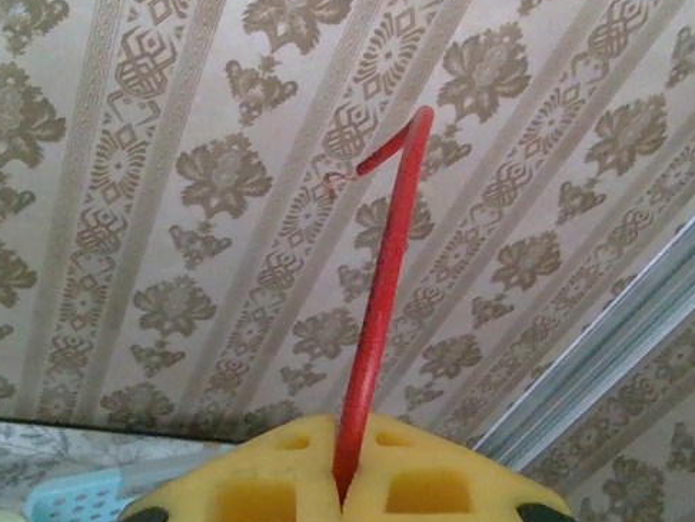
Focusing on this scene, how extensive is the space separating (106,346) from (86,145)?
0.643 feet

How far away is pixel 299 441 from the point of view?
8.3 centimetres

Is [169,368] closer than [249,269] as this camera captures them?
No

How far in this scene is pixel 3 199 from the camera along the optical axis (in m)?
0.37

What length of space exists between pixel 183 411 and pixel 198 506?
0.53m

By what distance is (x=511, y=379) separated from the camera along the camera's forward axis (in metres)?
0.63

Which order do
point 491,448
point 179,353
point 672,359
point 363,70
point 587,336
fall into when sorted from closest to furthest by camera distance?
point 363,70 → point 179,353 → point 672,359 → point 587,336 → point 491,448

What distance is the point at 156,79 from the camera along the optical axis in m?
0.34

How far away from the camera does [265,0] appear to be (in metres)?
0.32

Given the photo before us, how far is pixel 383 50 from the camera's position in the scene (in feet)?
1.16

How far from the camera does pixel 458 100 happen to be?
1.272 ft

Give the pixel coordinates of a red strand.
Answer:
(389, 273)

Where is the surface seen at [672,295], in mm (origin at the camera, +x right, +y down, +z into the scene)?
(303, 32, 526)

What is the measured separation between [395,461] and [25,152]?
365 millimetres

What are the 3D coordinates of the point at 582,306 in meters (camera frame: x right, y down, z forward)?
(0.235, 0.045, 0.565)

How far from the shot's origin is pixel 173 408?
1.805ft

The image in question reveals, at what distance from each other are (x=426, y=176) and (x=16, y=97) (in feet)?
0.93

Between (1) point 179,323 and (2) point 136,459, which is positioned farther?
(2) point 136,459
